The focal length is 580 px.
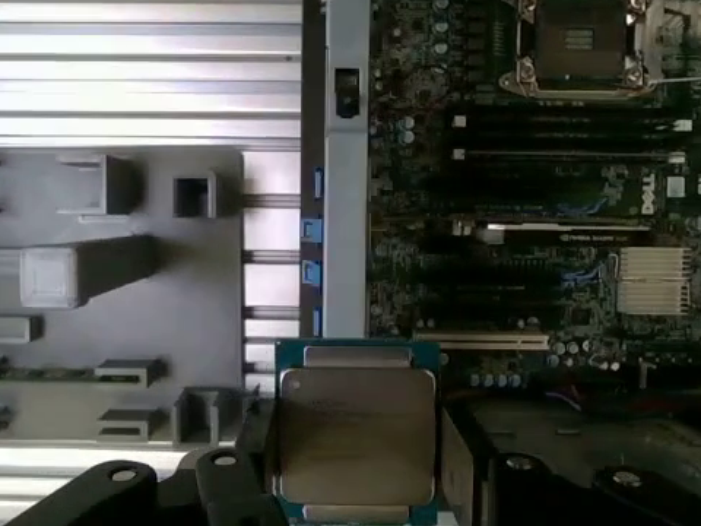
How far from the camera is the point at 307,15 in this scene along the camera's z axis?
0.373 meters

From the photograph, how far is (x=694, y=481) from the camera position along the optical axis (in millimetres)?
290

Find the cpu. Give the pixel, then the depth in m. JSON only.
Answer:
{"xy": [352, 430], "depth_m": 0.160}

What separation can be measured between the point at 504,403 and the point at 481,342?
0.135 feet

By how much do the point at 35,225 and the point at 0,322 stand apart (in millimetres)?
71

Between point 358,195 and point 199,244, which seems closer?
point 358,195

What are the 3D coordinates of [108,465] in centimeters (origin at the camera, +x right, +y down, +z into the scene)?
(-4.4, 3.7, 10.3)

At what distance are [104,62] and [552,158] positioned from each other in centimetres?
31.2

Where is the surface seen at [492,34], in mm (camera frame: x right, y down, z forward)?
(92, -149, 377)

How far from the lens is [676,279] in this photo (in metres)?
0.392

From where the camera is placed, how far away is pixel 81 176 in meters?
0.386

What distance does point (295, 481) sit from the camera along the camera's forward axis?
0.161 metres

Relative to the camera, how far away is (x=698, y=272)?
40.0cm

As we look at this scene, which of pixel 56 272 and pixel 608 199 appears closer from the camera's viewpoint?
pixel 56 272

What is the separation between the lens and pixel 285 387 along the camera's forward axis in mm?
159

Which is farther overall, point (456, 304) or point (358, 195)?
point (456, 304)

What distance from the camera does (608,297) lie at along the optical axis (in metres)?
0.397

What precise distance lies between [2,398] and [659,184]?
47.7cm
